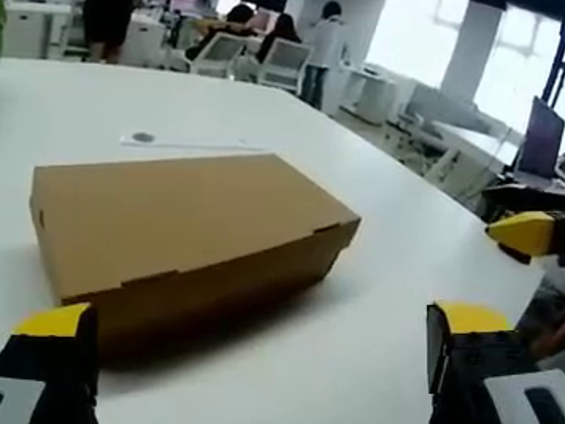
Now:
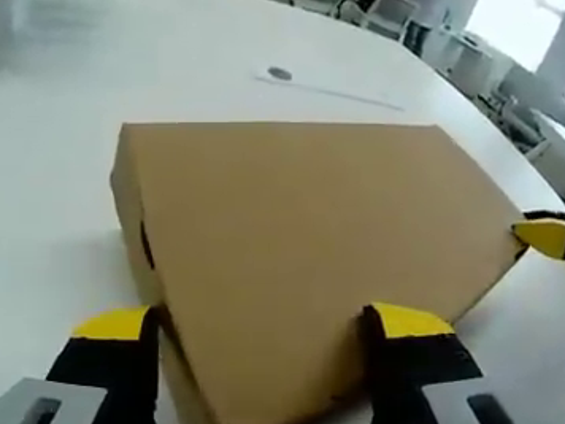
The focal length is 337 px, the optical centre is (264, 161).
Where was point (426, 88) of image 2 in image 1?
[293, 128]
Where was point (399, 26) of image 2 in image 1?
[295, 71]
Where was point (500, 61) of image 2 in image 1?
[403, 84]
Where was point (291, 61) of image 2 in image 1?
[157, 124]
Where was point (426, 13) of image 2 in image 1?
[321, 54]
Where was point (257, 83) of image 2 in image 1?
[124, 147]
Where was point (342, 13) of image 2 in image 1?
[238, 68]
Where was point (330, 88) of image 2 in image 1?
[190, 142]
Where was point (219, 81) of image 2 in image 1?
[90, 150]
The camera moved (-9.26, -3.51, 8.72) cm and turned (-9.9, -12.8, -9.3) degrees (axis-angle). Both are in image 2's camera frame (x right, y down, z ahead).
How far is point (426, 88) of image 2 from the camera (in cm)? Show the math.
Same point in image 1: (293, 128)
Lens distortion: too large to triangulate
Depth by eye ≈ 77.1 cm
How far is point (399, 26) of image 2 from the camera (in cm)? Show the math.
Same point in image 1: (295, 71)
Lens distortion: too large to triangulate
Depth by eye ≈ 301.7 cm
